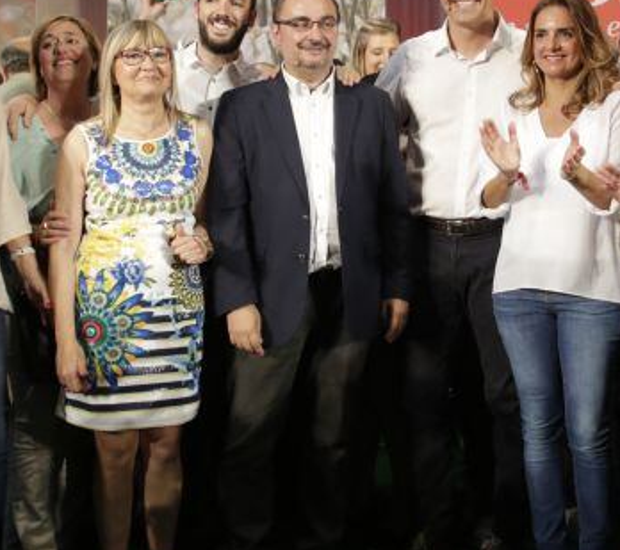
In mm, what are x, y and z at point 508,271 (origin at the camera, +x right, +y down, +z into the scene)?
(516, -11, 2948)

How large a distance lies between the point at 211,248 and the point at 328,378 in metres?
0.50

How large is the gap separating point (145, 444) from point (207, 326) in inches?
16.2

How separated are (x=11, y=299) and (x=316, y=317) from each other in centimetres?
86

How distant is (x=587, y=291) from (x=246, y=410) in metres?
0.94

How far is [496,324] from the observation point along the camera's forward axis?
124 inches

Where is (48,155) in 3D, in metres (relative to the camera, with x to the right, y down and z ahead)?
(-0.76, -0.35, 3.27)

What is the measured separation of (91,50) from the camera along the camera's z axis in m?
3.38

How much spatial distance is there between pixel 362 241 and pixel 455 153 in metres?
0.43

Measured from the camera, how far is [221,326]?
329cm

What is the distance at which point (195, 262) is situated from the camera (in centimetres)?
286

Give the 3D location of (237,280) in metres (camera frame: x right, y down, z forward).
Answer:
(-0.19, 0.01, 2.97)

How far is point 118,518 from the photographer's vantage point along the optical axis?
2995 mm

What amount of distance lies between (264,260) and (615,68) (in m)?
1.06

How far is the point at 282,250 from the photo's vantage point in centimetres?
299

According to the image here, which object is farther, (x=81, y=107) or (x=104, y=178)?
(x=81, y=107)

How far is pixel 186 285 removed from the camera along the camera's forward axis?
2.93 metres

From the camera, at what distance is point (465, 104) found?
329cm

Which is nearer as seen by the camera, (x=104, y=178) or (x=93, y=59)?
(x=104, y=178)

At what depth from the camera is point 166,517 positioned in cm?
304
